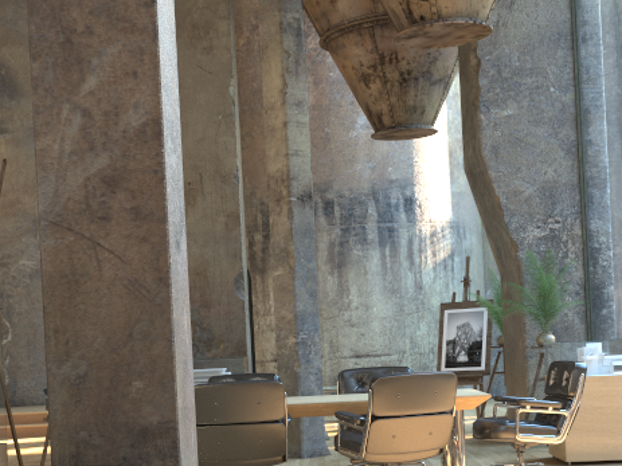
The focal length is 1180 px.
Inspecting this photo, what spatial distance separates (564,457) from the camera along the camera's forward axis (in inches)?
385

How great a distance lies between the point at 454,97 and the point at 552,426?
1244cm

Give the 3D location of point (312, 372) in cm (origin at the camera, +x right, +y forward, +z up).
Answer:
(1, 1154, -137)

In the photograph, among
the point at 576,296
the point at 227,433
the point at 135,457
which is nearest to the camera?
the point at 135,457

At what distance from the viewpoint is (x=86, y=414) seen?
540 cm

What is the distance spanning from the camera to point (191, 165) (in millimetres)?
12534

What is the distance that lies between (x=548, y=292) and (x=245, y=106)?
933 centimetres

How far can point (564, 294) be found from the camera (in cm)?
1186

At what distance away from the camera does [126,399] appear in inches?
213

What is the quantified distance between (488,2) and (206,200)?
3.76 meters

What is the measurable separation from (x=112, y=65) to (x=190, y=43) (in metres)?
7.21

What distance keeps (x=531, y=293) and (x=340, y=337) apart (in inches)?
302

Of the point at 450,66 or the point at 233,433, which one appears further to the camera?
the point at 450,66

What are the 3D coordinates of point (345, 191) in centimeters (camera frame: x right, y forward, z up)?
(54, 1901, 64)

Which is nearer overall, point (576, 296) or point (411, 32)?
point (411, 32)

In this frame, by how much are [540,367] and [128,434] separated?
6518mm

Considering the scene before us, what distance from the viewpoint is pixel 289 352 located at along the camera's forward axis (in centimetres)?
1151

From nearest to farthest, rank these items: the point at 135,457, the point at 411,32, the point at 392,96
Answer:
the point at 135,457
the point at 411,32
the point at 392,96

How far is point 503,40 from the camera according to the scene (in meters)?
12.1

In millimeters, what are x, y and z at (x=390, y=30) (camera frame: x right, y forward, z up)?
(909, 14389, 2359)

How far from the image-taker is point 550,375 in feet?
28.8

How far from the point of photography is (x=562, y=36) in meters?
12.1

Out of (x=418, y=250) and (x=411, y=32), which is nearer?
(x=411, y=32)
